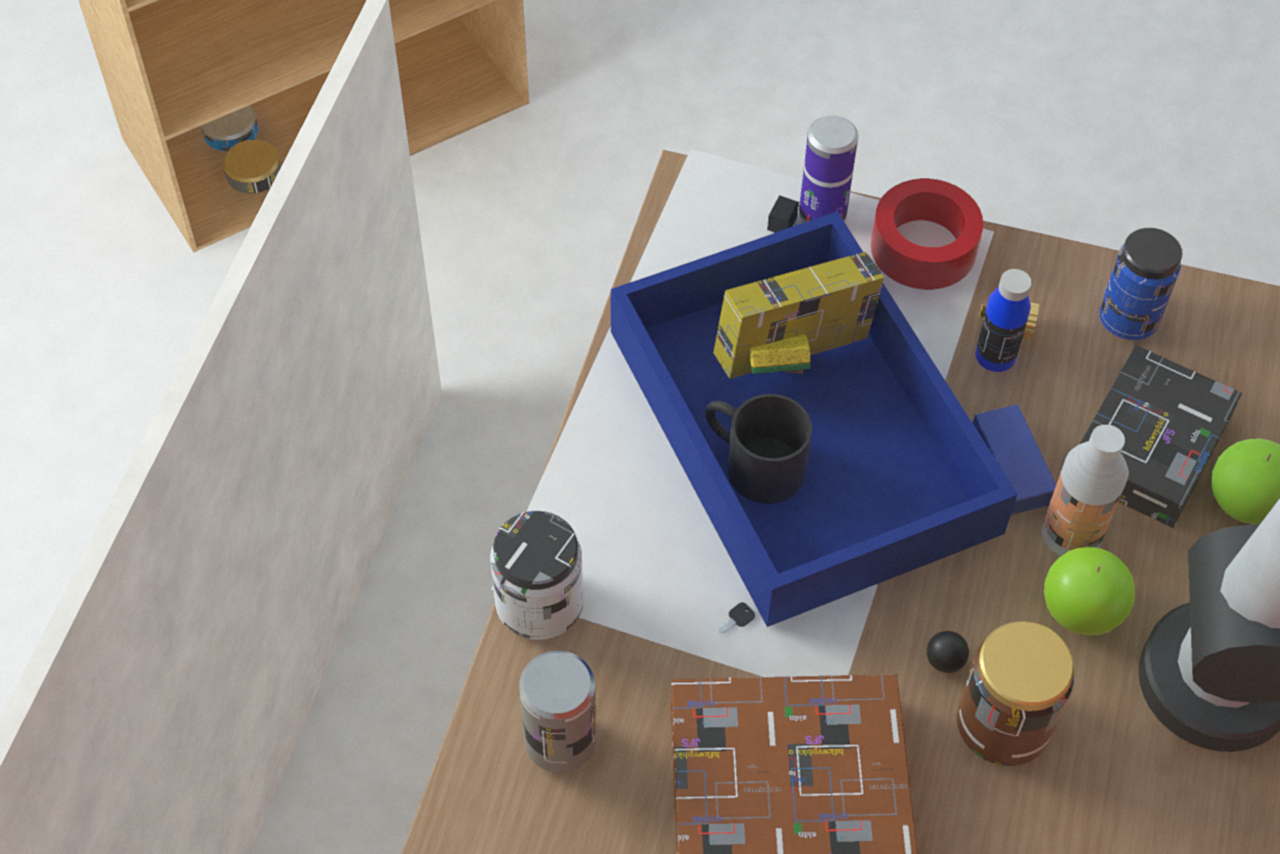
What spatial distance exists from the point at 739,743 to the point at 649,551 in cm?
24.7

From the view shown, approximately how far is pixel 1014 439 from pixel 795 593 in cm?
29.6

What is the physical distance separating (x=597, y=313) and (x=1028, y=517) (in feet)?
3.458

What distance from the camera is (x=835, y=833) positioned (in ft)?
5.564

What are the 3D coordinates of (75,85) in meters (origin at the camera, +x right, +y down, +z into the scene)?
(-0.895, -0.541, 3.097)

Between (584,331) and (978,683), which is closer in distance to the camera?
(978,683)

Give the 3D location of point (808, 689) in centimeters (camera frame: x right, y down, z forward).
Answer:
(15.3, 23.8, 177.2)

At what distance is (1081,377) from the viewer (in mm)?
2030

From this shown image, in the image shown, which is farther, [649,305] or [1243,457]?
[649,305]

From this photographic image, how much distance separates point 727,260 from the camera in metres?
2.019

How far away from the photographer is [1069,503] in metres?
1.842

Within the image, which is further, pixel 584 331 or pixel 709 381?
pixel 584 331

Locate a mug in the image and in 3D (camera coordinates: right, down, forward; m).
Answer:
(765,446), at (0.127, 0.020, 1.972)

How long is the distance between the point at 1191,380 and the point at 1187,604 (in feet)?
0.835

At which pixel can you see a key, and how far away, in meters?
(738, 617), 1.869 meters

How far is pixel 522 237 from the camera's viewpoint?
2.934m

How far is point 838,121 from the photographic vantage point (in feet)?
6.708

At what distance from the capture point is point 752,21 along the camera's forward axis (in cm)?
318.6

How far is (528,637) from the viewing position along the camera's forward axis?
1.849m
